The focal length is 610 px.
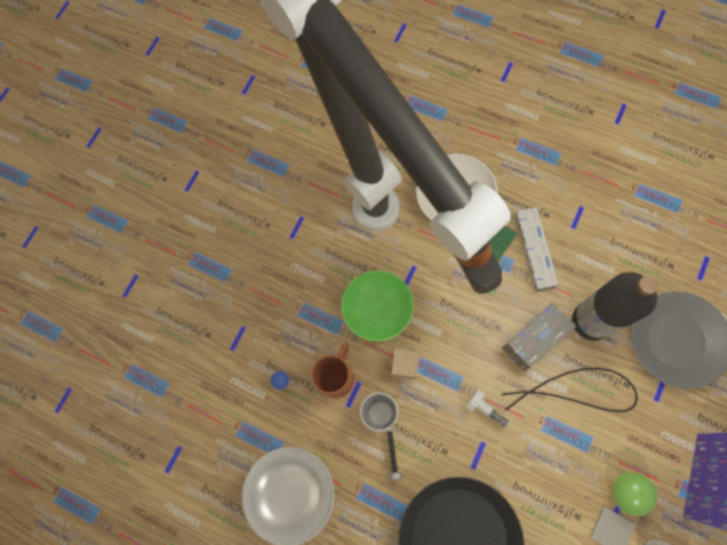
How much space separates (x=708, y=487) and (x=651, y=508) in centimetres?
10.8

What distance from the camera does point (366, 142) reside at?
109.7cm

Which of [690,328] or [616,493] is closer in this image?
[616,493]

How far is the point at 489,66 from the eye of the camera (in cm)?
148.1

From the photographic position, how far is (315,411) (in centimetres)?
128.5

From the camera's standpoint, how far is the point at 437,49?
59.18 inches

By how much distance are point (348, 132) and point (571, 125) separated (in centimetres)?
64.2

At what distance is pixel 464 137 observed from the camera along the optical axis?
1.43m

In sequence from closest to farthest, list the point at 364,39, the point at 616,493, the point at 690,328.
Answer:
the point at 616,493 → the point at 690,328 → the point at 364,39

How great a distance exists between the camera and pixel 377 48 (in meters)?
1.51

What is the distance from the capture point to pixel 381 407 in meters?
1.27

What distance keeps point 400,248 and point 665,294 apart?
57.0 cm

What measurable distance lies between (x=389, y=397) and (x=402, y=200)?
0.46 metres

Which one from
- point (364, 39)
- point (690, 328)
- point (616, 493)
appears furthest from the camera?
point (364, 39)

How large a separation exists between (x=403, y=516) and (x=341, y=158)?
0.80m

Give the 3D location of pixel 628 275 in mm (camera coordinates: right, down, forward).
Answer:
(466, 5, 1065)

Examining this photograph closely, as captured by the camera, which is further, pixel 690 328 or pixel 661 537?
pixel 690 328

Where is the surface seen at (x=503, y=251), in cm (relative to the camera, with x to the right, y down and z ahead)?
(30.4, -4.5, 131.1)

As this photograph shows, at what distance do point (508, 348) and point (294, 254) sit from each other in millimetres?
513

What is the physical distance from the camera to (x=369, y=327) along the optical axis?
1319 mm

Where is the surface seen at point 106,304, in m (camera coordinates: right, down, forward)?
(-0.585, 0.074, 1.379)

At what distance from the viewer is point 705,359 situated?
1257 mm
